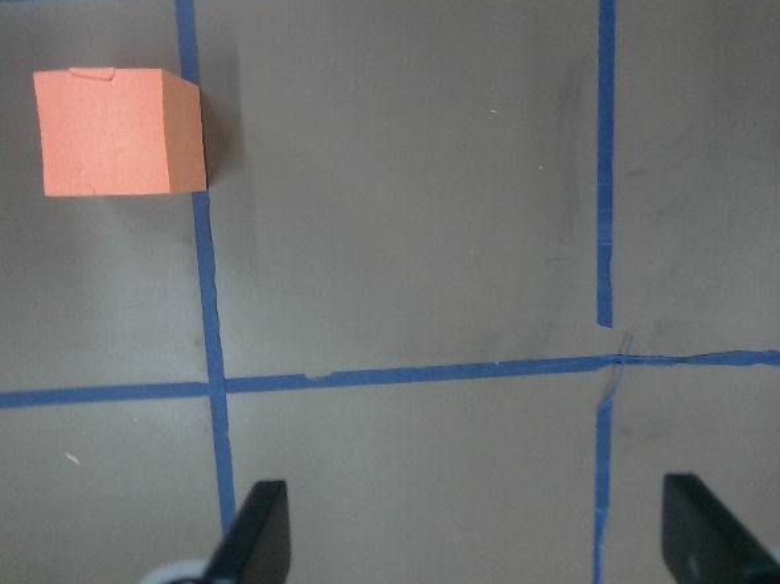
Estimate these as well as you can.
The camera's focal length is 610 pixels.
Question: What's the left-right and up-down distance between where the gripper is pointing and the orange block?
1: left by 160 millimetres; down by 111 millimetres
2: left by 160 millimetres; up by 111 millimetres
3: right by 160 millimetres; down by 111 millimetres
4: right by 160 millimetres; up by 111 millimetres
Answer: 2: left by 160 millimetres; up by 111 millimetres

Question: how far away is the orange block from the camera in this shot
1: 148 millimetres
2: 296 millimetres
Answer: 2: 296 millimetres

